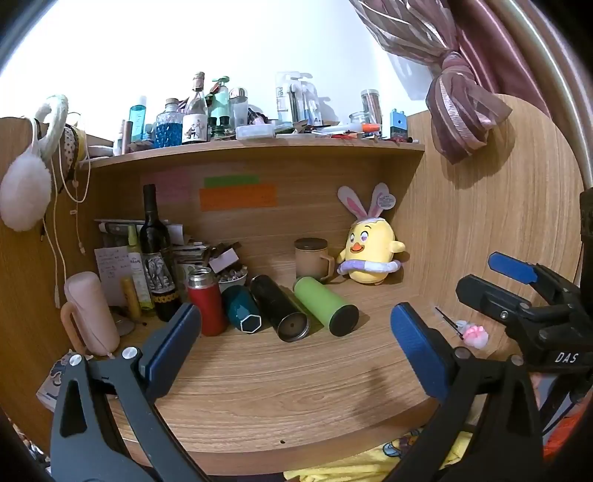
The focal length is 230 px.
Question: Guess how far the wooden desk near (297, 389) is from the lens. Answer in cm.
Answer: about 27.7 cm

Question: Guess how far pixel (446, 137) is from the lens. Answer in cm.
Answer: about 28.9 cm

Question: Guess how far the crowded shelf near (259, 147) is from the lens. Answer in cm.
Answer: about 37.7 cm

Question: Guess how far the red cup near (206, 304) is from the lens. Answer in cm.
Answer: about 38.1 cm

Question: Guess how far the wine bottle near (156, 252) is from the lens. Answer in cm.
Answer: about 39.5 cm

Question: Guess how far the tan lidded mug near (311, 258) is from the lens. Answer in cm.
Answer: about 58.5 cm

